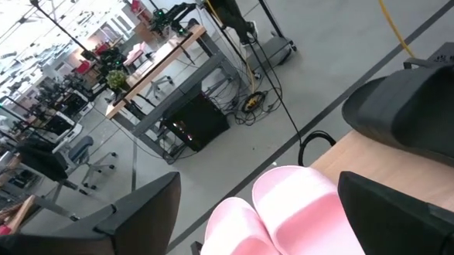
Input: From the camera's view, the space between the black slide @ <415, 109> and the pink slide @ <296, 201> lies on which side of the pink slide @ <296, 201>, left or right? Answer in JSON.
Output: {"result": "right"}
Input: If the photo were read like a map with north at the top, which of the black slide @ <415, 109> or the pink slide @ <296, 201> would be further south? Answer in JSON.
Output: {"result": "the pink slide"}
Input: Reading the picture like a line of English text, which of the black slide @ <415, 109> or the pink slide @ <296, 201> would you reach first? Answer in JSON.
Output: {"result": "the pink slide"}
